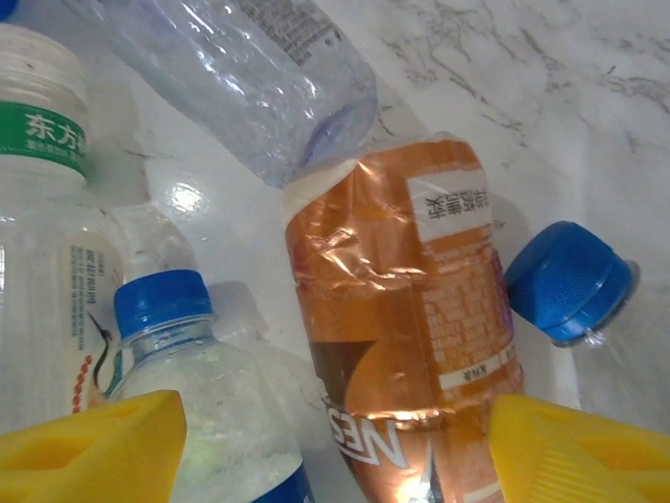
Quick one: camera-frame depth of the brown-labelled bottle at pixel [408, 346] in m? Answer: 0.091 m.
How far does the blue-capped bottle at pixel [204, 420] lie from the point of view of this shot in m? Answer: 0.116 m.
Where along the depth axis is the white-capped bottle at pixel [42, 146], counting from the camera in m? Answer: 0.135 m.
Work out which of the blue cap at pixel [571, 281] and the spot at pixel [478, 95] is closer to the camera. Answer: The blue cap at pixel [571, 281].
